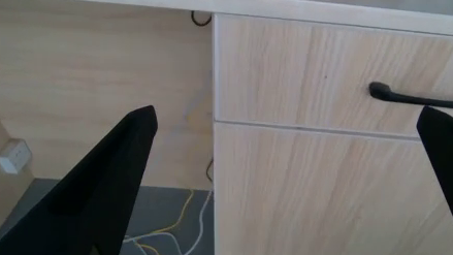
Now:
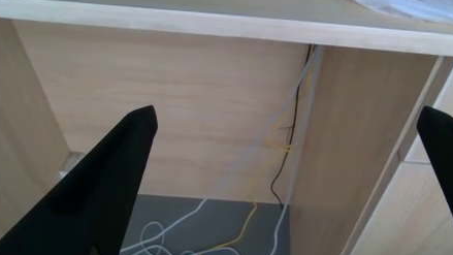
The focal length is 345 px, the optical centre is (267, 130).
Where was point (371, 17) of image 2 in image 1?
out of view
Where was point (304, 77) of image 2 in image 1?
hidden
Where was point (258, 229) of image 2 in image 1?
[196, 216]
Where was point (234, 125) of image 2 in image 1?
[164, 111]
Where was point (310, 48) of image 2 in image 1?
hidden
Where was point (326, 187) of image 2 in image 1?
hidden
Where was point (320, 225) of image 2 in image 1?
hidden
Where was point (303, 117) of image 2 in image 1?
hidden
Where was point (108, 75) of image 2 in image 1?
[36, 61]
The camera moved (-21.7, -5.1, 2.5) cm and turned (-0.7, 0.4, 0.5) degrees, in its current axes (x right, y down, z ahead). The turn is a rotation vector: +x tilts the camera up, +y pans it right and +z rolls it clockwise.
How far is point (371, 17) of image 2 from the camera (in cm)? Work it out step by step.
Same point in image 1: out of view, so can't triangulate
Depth by eye ≈ 28.9 cm
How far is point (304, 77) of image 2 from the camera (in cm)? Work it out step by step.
Same point in image 1: hidden, so can't triangulate
Depth by eye ≈ 85.0 cm
